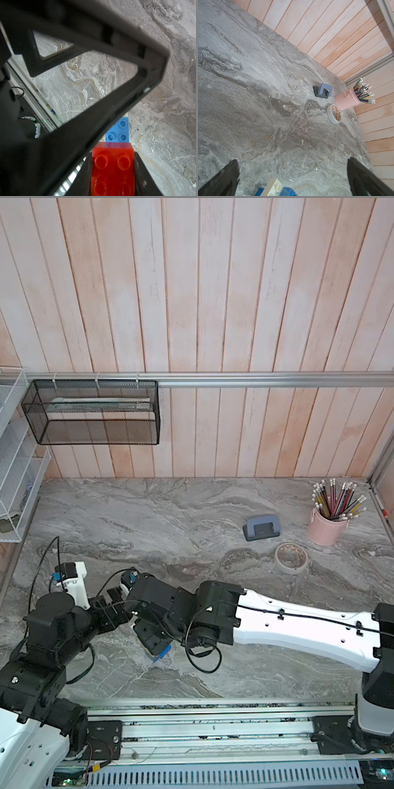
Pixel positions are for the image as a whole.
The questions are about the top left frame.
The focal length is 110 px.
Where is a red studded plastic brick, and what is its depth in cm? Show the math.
Pixel: (112, 171)
Edges: (92, 168), (134, 168)
Size in the image = 134 − 92 = 42 px
Physical size ≈ 2.9 cm
Distance from the camera = focal length × physical size / size in the image = 110 × 2.9 / 42 = 7.6 cm
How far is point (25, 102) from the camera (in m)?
0.308
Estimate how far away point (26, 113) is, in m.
0.302
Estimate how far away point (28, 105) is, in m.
0.307
